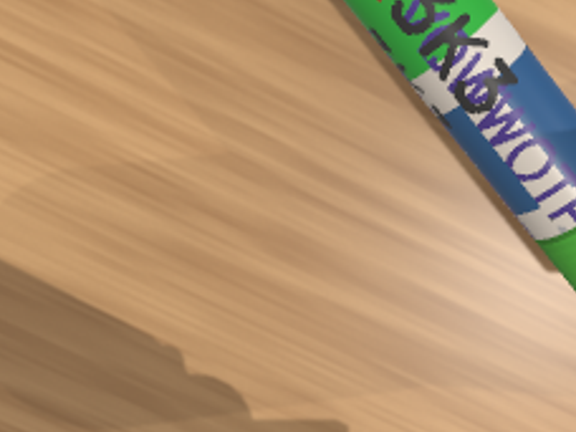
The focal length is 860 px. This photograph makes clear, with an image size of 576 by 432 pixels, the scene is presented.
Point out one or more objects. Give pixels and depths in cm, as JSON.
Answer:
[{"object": "marker", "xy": [448, 39], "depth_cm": 12.0}]

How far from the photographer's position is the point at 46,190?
0.456 ft

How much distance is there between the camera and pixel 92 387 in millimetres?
144

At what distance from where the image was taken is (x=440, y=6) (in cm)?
11.9

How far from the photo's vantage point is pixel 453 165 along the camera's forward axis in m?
0.139

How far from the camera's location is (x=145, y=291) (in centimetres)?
14.2
